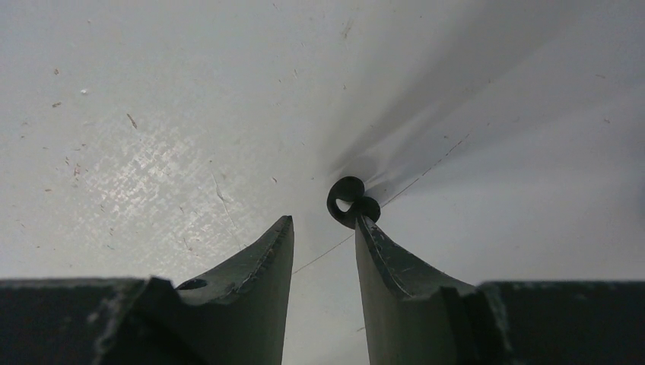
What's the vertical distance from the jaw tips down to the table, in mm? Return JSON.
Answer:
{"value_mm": 18}
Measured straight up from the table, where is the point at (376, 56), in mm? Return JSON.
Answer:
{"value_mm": 0}
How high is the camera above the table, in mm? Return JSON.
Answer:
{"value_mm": 131}
